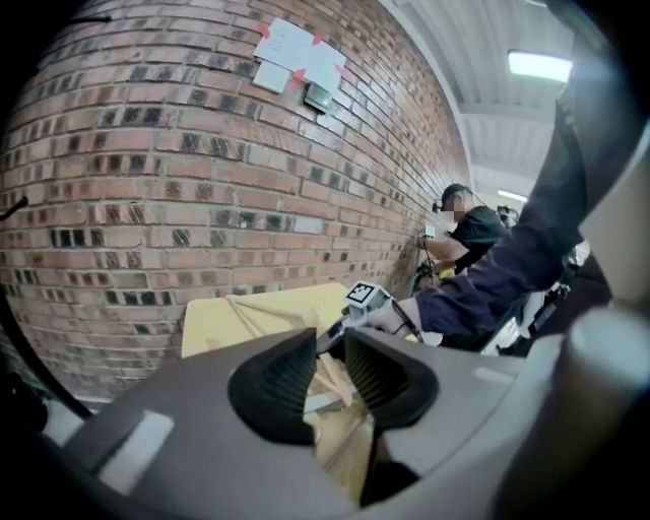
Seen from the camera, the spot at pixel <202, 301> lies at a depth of 38 cm.
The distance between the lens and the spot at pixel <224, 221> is 36 cm.
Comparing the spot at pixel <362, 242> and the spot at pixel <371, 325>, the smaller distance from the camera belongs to the spot at pixel <371, 325>.
